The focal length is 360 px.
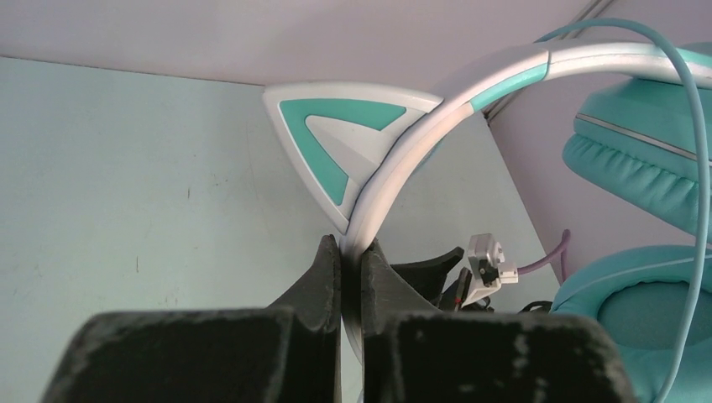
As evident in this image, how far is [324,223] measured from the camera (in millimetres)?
690

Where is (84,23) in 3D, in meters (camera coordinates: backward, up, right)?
(-0.594, 0.297, -0.455)

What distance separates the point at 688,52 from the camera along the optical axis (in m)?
0.102

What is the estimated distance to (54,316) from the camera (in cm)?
47.3

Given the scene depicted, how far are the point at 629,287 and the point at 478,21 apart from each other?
0.761 m

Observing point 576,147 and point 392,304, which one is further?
point 576,147

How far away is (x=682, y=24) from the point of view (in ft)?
2.230

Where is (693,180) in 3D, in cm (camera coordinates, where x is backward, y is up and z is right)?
(-10.7, 0.6, 10.0)

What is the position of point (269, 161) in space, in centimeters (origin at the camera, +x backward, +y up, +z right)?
(-70.9, 8.1, -17.4)

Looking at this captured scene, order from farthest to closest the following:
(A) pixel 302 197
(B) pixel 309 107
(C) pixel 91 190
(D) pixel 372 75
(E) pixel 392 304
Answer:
1. (D) pixel 372 75
2. (A) pixel 302 197
3. (C) pixel 91 190
4. (B) pixel 309 107
5. (E) pixel 392 304

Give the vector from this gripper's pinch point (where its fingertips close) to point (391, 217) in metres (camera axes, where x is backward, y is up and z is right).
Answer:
(-0.607, -0.012, 0.072)

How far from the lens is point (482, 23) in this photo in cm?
78.9

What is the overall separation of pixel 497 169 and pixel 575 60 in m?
0.923

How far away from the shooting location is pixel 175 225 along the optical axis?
0.586 metres

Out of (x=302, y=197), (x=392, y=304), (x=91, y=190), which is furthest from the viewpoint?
(x=302, y=197)

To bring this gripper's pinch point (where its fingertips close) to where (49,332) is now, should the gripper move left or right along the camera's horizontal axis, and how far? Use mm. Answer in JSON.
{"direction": "left", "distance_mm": 398}

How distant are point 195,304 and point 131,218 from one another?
6.76 inches

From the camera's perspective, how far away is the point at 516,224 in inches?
35.21

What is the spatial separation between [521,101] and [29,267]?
1.113m

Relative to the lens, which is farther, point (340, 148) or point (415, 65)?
point (415, 65)

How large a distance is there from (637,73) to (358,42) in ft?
2.353

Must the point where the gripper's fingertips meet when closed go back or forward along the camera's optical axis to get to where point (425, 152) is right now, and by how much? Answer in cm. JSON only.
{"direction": "back", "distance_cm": 3.7}

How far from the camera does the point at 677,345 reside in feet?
0.471

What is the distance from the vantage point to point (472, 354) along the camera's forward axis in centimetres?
3.2

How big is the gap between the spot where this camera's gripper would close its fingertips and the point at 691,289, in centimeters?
14.5

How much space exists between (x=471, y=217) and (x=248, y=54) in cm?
60.1

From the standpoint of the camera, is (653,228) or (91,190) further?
(653,228)
